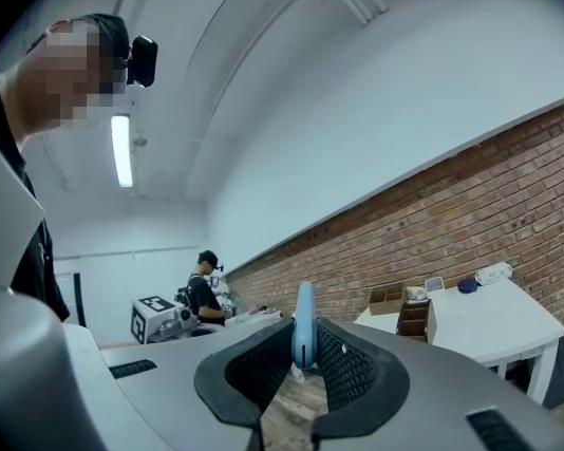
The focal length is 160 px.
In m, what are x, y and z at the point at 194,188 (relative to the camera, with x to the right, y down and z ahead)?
(-1.723, -0.744, 2.991)

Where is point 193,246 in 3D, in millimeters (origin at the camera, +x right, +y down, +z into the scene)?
(-1733, 387, 2946)

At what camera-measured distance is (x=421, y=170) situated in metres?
0.671

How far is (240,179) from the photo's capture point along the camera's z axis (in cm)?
201.5

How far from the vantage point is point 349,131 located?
89.4cm

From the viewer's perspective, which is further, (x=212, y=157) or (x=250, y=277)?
(x=212, y=157)

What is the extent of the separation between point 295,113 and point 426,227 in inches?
52.52

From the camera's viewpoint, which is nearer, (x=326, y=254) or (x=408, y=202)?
(x=408, y=202)

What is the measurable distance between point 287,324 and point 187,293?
1.611 metres

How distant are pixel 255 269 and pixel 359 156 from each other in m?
1.736

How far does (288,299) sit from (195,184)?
8.820ft

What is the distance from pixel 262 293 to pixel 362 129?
193.6cm

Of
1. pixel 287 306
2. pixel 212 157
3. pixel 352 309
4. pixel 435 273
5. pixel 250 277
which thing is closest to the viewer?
pixel 435 273

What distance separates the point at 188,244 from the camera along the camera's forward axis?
9.545ft

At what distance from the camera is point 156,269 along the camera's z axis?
94.76 inches

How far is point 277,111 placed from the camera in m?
1.453

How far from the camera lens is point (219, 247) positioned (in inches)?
105.71

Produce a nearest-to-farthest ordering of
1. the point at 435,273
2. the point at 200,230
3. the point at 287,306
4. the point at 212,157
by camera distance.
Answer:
the point at 435,273 → the point at 287,306 → the point at 212,157 → the point at 200,230

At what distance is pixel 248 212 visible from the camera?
72.80 inches

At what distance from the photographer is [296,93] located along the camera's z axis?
4.102ft

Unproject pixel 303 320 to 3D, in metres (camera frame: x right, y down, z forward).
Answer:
(0.014, 0.065, 0.096)

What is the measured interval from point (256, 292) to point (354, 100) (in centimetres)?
222.7

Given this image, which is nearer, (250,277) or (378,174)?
(378,174)
